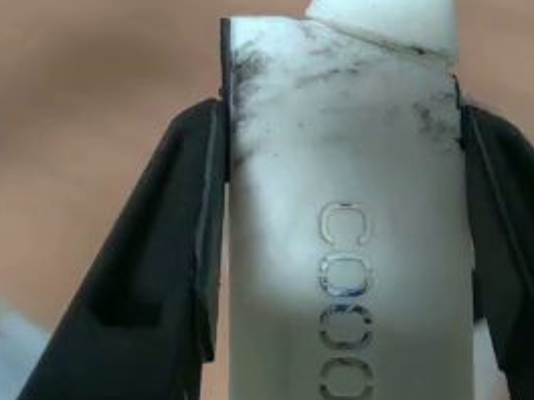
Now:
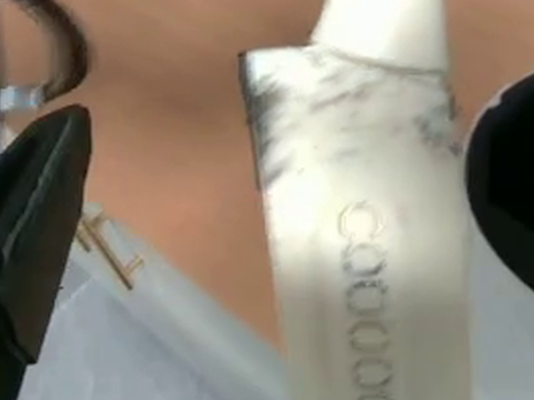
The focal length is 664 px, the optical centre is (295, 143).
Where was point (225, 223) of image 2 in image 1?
[73, 263]
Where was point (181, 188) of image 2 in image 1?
[28, 233]
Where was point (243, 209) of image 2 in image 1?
[91, 247]
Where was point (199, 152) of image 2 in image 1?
[46, 195]
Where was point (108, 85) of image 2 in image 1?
out of view
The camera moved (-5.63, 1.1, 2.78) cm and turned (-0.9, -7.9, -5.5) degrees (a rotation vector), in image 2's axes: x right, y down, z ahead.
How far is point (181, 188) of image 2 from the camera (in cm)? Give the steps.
Same point in image 1: (28, 233)
Lens distortion: small
Corrected for the turn = (28, 233) rotated by (0.9, 7.9, 5.5) degrees = (123, 198)
Parallax in x = 123 - 181 = -58 px
Pixels from centre = 123 - 295 = -172 px
Depth = (focal length · move right - pixels from centre · move ahead) / parallax = (664 · (-5.63) - (-172) · 2.78) / (-58) = (-3738.32 - (-478.16)) / (-58) = -3260.16 / (-58) = 56.2 cm
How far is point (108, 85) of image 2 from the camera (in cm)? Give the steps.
Same point in image 1: out of view, so can't triangulate
Depth by eye ≈ 66.2 cm
